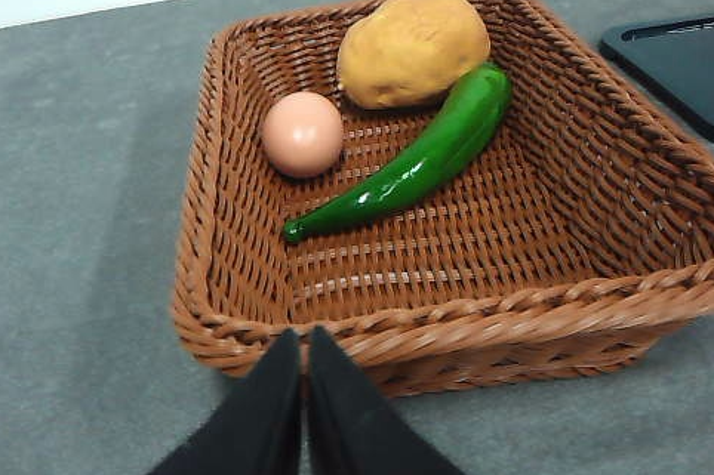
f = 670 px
Of the green pepper and the orange-yellow round fruit near (412, 51), which is a longer way from the camera?
Answer:
The orange-yellow round fruit.
I'm curious how wide the pale pinkish round fruit near (304, 133) is. In cm, please.
Answer:
4.2 cm.
